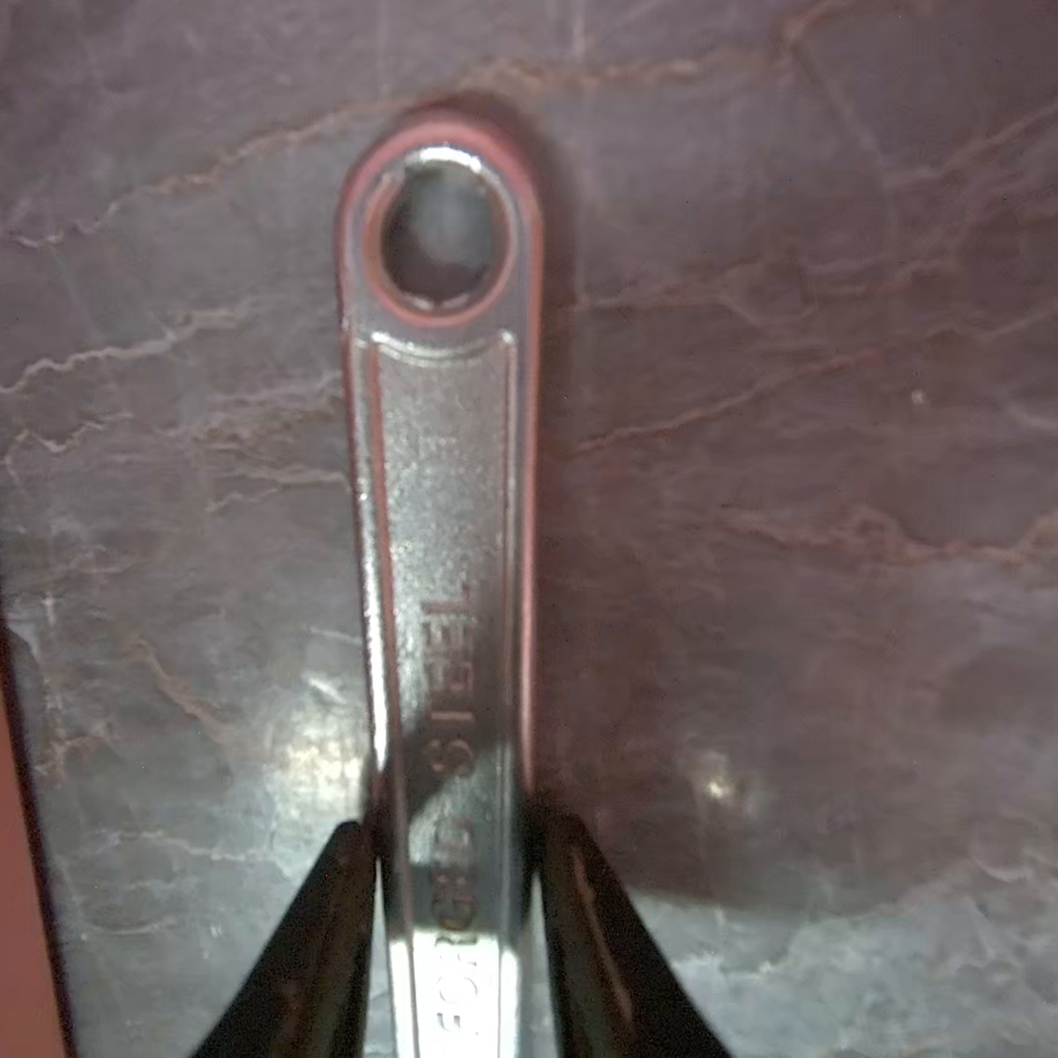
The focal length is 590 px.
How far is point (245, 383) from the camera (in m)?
0.09
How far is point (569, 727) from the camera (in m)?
0.09
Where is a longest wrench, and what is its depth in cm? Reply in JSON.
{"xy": [439, 302], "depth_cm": 7.9}
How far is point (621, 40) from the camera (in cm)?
7.5
